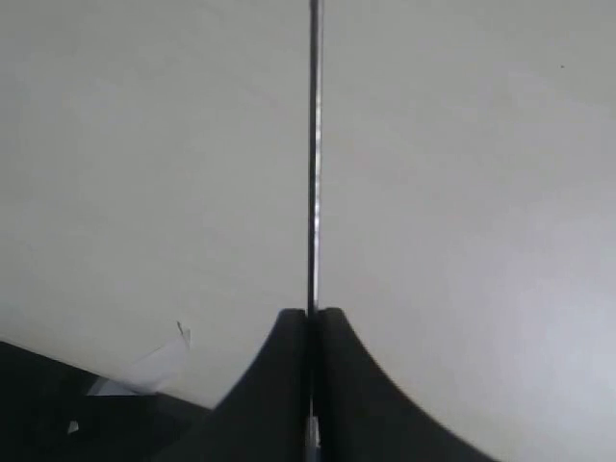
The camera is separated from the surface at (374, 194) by 10.7 inches.
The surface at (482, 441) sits 11.6 inches from the camera.
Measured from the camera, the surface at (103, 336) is 9.9 inches away.
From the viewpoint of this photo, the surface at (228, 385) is 10.5 inches away.
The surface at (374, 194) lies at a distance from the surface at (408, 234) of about 1.2 inches.
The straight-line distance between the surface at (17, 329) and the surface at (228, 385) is 4.4 inches.
